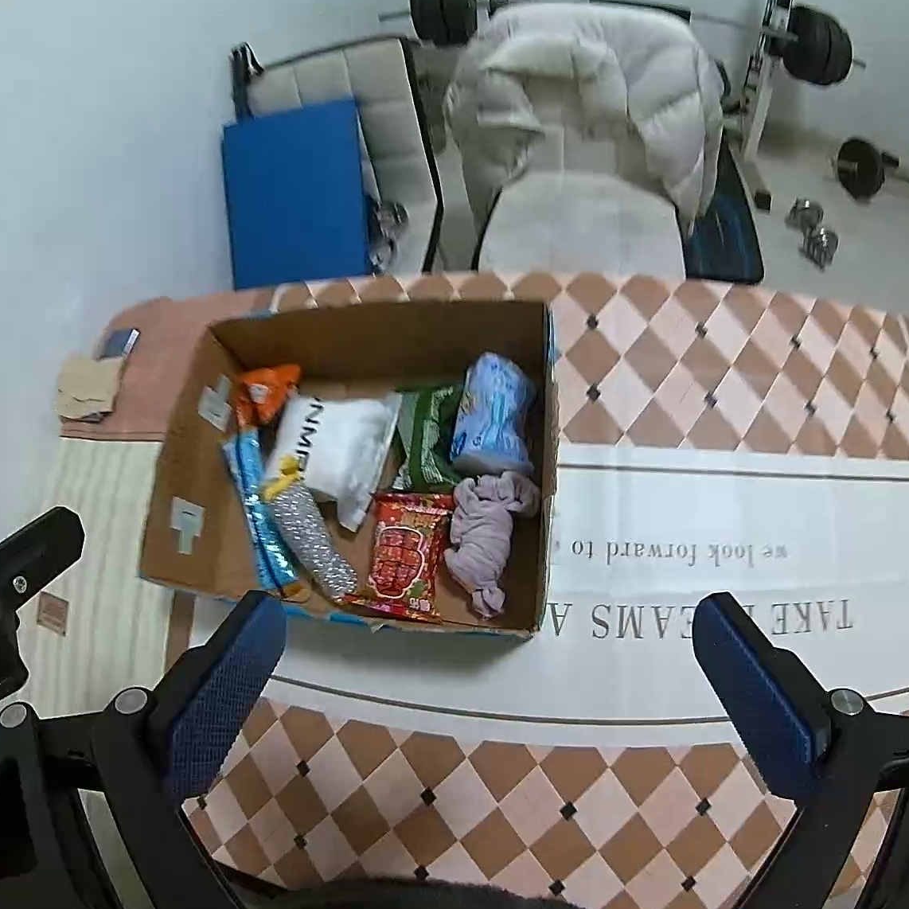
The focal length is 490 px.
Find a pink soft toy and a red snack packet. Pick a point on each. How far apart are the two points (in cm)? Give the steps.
Pink soft toy: at (489, 501), depth ≈ 37.9 cm
Red snack packet: at (409, 540), depth ≈ 38.0 cm
Gap across the image ≈ 7.0 cm
Depth gap = 38.0 - 37.9 = 0.1 cm
Straight-line distance = sqrt(gap across the image^2 + depth gap^2) = sqrt(7.0^2 + 0.1^2) = 7.0 cm
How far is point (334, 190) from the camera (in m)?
0.833
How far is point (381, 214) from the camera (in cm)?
100.7
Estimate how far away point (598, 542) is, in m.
0.410
